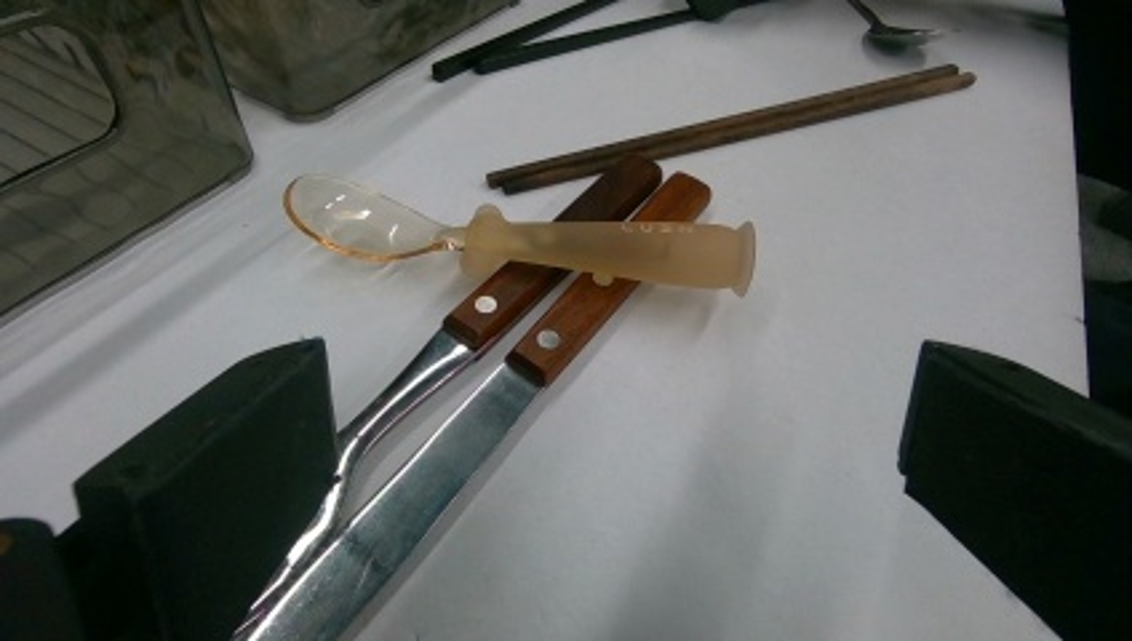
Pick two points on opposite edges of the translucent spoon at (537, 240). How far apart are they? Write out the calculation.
Physical size ≈ 12.5 cm
Edges: (290, 214), (752, 264)
Apparent size = √((752 - 290)² + (264 - 214)²) = 465 px
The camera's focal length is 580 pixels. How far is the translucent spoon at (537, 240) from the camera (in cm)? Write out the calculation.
Distance from the camera = focal length · physical size / apparent size = 580 · 12.5 / 465 = 15.6 cm
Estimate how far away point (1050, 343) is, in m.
0.179
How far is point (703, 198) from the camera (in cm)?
19.4
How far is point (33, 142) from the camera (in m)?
0.137
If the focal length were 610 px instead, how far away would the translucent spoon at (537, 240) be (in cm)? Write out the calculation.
Distance from the camera = focal length · physical size / apparent size = 610 · 12.5 / 465 = 16.4 cm
